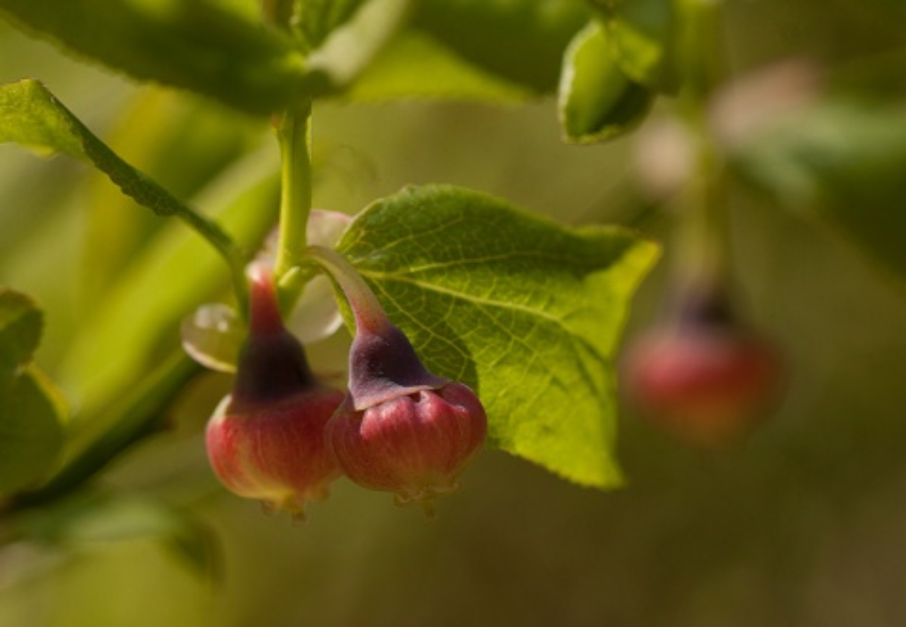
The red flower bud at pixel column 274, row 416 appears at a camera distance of 4in.
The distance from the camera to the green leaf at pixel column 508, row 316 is 4in.
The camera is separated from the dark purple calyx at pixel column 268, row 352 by 4in.
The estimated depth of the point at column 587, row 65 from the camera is 4in.
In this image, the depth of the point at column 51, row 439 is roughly 4in.
